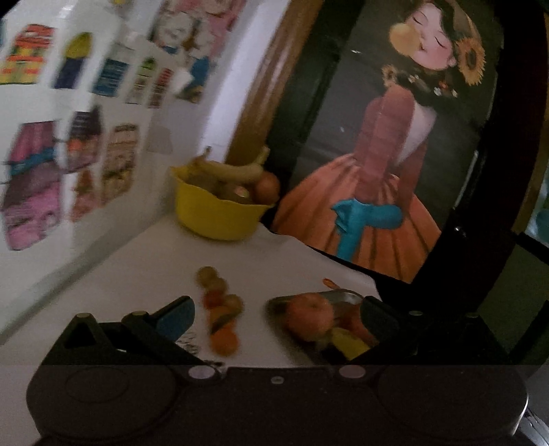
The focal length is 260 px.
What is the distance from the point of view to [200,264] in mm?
399

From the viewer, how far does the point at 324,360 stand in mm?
297

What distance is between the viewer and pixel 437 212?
0.815m

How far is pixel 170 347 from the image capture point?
7.4 cm

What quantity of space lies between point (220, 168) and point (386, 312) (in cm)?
43.6

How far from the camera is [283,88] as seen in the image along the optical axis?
52.4cm

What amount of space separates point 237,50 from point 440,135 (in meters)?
0.708

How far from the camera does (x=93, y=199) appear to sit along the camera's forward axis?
242 millimetres

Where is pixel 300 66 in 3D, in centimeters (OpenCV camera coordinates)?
(7.3, -53.7, 67.7)

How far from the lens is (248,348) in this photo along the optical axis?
0.278 metres

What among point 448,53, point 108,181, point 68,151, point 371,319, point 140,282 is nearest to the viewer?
point 371,319

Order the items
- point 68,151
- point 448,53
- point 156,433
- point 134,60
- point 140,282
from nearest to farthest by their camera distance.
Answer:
point 156,433
point 68,151
point 134,60
point 140,282
point 448,53

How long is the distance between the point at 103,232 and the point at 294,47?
542 millimetres

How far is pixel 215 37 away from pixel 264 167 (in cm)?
47.7

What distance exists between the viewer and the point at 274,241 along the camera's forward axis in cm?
59.0

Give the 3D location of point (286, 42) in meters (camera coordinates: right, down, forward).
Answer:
(0.022, -0.448, 0.467)

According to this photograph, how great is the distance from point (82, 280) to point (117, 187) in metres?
0.129

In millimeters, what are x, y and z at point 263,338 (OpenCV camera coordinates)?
(-17, 126, 304)

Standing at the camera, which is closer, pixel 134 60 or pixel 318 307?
pixel 134 60

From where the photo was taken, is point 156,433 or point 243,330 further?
point 243,330

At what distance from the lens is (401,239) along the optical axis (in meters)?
0.862

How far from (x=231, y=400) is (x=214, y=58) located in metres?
0.541

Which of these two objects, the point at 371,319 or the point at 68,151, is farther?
the point at 68,151
